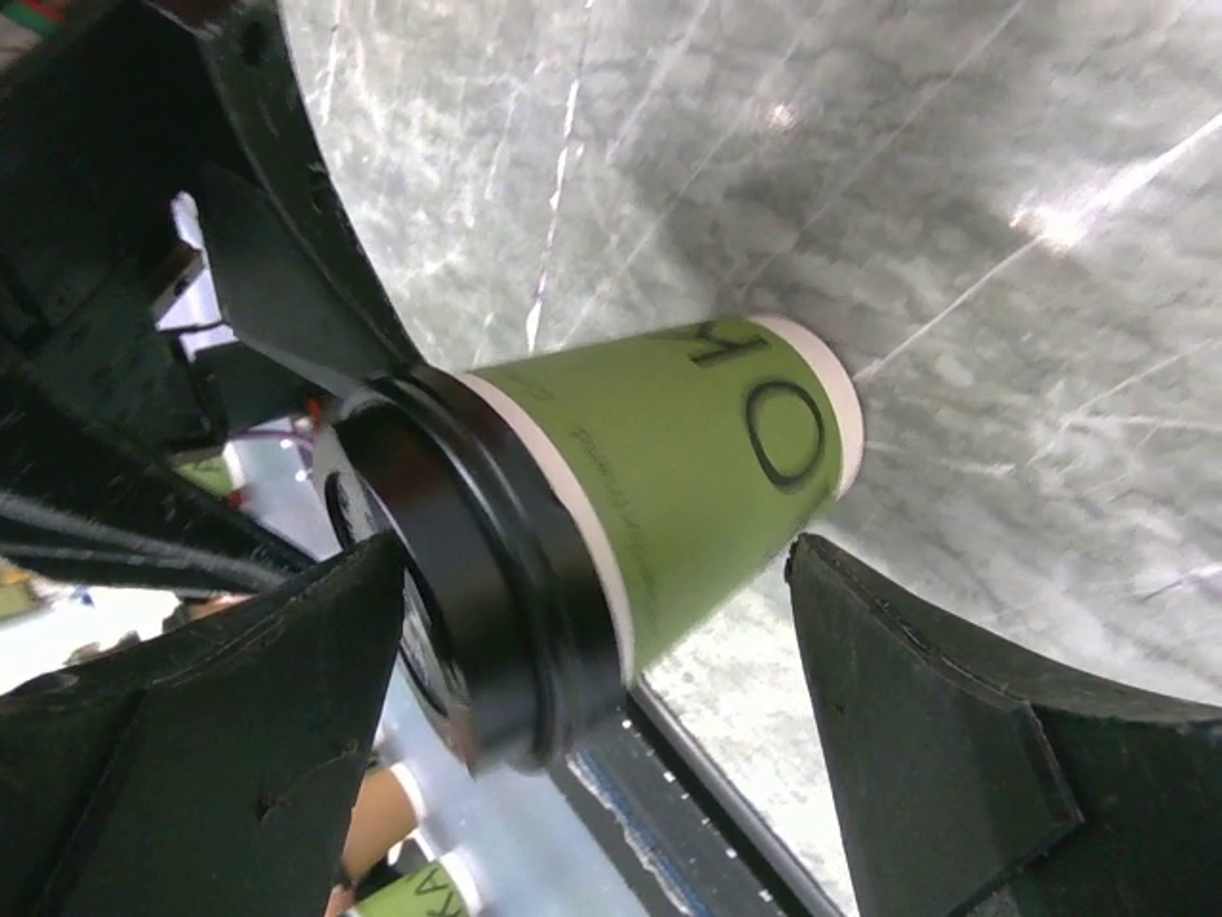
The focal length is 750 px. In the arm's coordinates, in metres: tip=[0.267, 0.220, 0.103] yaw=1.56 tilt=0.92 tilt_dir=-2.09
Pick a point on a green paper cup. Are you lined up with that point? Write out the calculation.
Green paper cup: at (690, 444)
Where the gripper would land, going straight down: (825, 439)
Gap right in the picture ≈ 0.004 m
Gap up in the picture ≈ 0.018 m
Picture right, in the arm's axes = (cos(yaw), sin(yaw)) = (cos(1.56), sin(1.56)) = (0.011, 1.000)
Picture up, in the arm's axes = (-sin(yaw), cos(yaw)) = (-1.000, 0.011)
Move = gap right * picture right + gap up * picture up = 0.004 * (0.011, 1.000) + 0.018 * (-1.000, 0.011) = (-0.018, 0.004) m
Target = tip + move = (0.267, 0.220) + (-0.018, 0.004) = (0.249, 0.224) m
Distance to move = sqrt((-0.018)^2 + 0.004^2) = 0.018 m
Lined up (within 0.02 m)? 0.018 < 0.02, so yes
